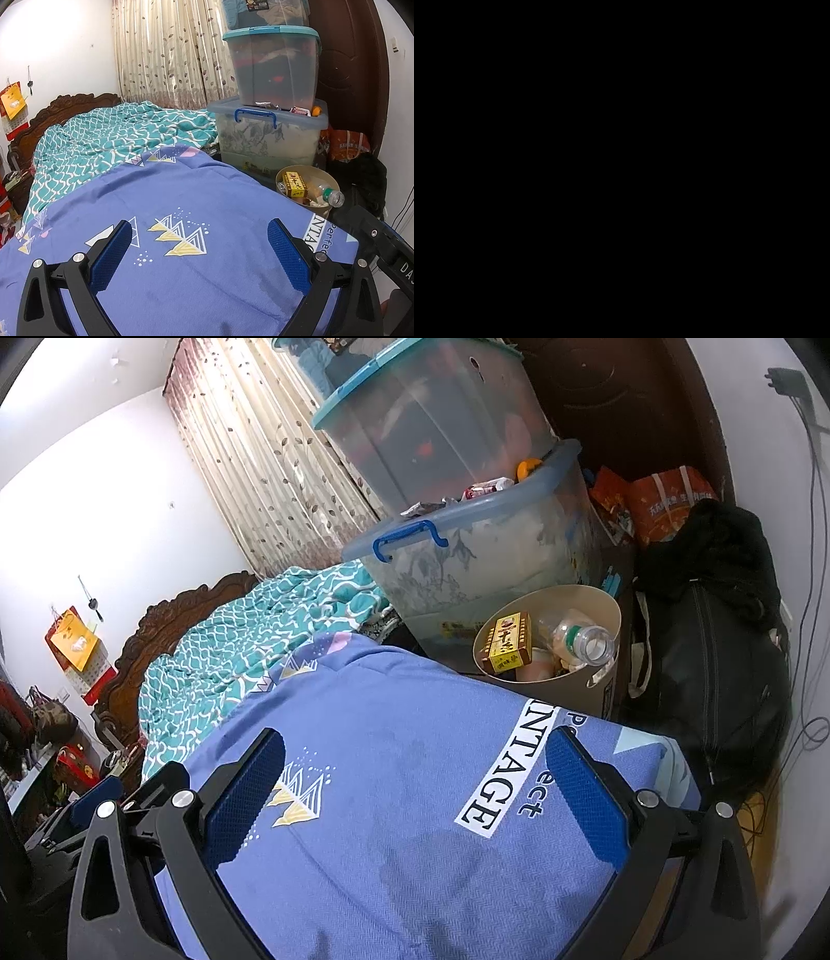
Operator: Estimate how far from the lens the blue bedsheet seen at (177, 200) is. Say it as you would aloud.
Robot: Seventeen inches.
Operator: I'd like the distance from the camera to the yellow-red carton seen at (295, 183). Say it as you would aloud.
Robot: Seventeen inches.
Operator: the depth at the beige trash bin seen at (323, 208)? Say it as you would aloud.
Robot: Fourteen inches.
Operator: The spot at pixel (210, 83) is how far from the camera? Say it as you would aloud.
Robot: Fifty-two inches.
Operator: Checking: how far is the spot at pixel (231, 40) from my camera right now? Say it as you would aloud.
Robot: Twenty inches.
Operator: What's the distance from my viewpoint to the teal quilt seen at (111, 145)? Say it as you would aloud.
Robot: Thirty-eight inches.
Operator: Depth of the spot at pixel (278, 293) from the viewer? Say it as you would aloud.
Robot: Eight inches.
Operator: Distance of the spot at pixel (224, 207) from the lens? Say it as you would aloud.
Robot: Fifteen inches.
